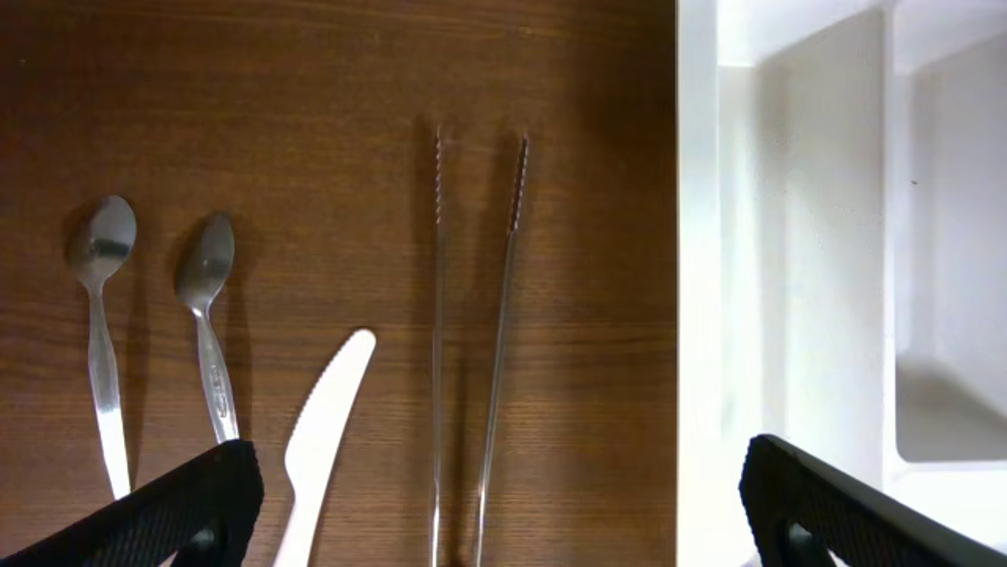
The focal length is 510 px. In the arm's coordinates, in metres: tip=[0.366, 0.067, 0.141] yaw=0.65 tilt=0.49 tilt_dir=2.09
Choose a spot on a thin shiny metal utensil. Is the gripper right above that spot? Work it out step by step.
Thin shiny metal utensil: at (99, 249)
Spot straight below the gripper: (479, 365)
Offset right in the picture ≈ -0.173 m
Offset up in the picture ≈ 0.052 m
Picture right, in the arm's axes = (cos(yaw), sin(yaw)) = (cos(0.65), sin(0.65)) = (0.796, 0.605)
Picture up, in the arm's axes = (-sin(yaw), cos(yaw)) = (-0.605, 0.796)
Move = offset right · picture right + offset up · picture up = -0.173 · (0.796, 0.605) + 0.052 · (-0.605, 0.796) = (-0.169, -0.063) m
Goal = tip + move = (0.366, 0.067) + (-0.169, -0.063) = (0.197, 0.004) m
Distance to move = √((-0.169)² + (-0.063)²) = 0.180 m
Lined up (within 0.02 m)? 0.180 ≥ 0.02, so no
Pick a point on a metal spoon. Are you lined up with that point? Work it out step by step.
Metal spoon: at (205, 268)
Spot straight below the gripper: (479, 365)
Offset right in the picture ≈ -0.126 m
Offset up in the picture ≈ 0.044 m
Picture right, in the arm's axes = (cos(yaw), sin(yaw)) = (cos(0.65), sin(0.65)) = (0.796, 0.605)
Picture up, in the arm's axes = (-sin(yaw), cos(yaw)) = (-0.605, 0.796)
Move = offset right · picture right + offset up · picture up = -0.126 · (0.796, 0.605) + 0.044 · (-0.605, 0.796) = (-0.127, -0.041) m
Goal = tip + move = (0.366, 0.067) + (-0.127, -0.041) = (0.239, 0.026) m
Distance to move = √((-0.127)² + (-0.041)²) = 0.133 m
Lined up (within 0.02 m)? 0.133 ≥ 0.02, so no
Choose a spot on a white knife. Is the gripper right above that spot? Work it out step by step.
White knife: at (312, 446)
Spot straight below the gripper: (479, 365)
Offset right in the picture ≈ -0.077 m
Offset up in the picture ≈ -0.038 m
Picture right, in the arm's axes = (cos(yaw), sin(yaw)) = (cos(0.65), sin(0.65)) = (0.796, 0.605)
Picture up, in the arm's axes = (-sin(yaw), cos(yaw)) = (-0.605, 0.796)
Move = offset right · picture right + offset up · picture up = -0.077 · (0.796, 0.605) + (-0.038) · (-0.605, 0.796) = (-0.038, -0.077) m
Goal = tip + move = (0.366, 0.067) + (-0.038, -0.077) = (0.328, -0.010) m
Distance to move = √((-0.038)² + (-0.077)²) = 0.086 m
Lined up (within 0.02 m)? 0.086 ≥ 0.02, so no
